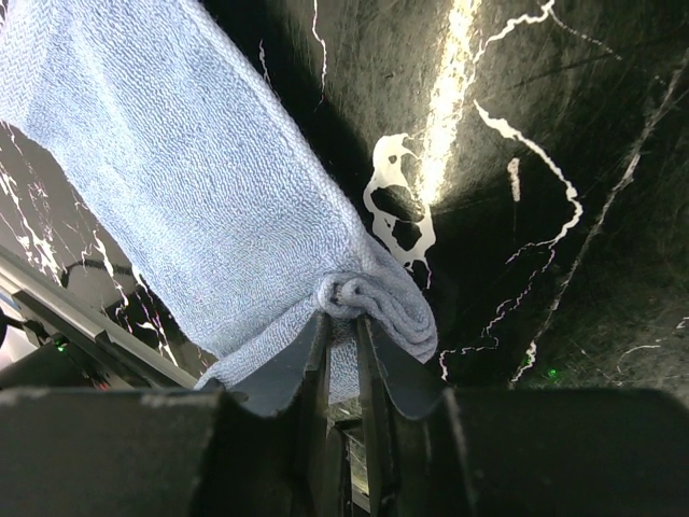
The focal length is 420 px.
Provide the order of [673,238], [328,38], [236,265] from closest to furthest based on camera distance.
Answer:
1. [673,238]
2. [328,38]
3. [236,265]

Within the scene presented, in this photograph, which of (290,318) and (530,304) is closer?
(530,304)

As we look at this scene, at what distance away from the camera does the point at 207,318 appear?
0.625 ft

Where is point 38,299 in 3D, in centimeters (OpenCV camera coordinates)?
(-29.4, 3.5, 39.5)

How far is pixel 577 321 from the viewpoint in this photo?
0.12 m

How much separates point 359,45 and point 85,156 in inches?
5.35

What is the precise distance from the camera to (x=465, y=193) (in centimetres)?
11.5

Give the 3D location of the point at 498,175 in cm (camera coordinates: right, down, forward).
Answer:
(3.9, -2.3, 10.8)

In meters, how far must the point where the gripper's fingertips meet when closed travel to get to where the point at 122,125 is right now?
0.11

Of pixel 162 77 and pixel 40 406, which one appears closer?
pixel 40 406

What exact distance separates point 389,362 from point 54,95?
0.17 meters

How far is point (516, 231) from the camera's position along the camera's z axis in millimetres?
113

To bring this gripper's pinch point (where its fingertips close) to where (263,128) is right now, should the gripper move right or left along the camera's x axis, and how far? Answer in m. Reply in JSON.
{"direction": "left", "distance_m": 0.025}

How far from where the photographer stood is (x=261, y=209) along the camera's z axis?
5.67 inches

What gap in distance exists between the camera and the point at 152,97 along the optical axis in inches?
5.67

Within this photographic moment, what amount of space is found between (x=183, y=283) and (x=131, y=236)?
3.3 centimetres

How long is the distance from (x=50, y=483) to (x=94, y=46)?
0.525 ft

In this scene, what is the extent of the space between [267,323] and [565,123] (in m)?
0.13

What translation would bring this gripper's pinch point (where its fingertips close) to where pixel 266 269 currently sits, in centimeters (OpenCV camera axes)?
(-2.9, -1.7, 0.8)

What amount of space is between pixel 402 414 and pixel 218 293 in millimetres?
133

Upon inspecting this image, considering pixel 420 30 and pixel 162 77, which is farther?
pixel 162 77

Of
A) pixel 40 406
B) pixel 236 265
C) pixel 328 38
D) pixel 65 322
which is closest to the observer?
pixel 40 406

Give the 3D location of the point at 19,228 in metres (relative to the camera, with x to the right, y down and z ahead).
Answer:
(-0.261, -0.027, 0.331)

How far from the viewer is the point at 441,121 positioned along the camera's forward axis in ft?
0.36

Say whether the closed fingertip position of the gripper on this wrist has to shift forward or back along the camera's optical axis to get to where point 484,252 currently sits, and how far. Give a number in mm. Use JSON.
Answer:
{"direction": "back", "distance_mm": 28}

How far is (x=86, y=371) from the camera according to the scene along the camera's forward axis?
0.37 m

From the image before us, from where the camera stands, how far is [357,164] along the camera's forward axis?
0.13 metres
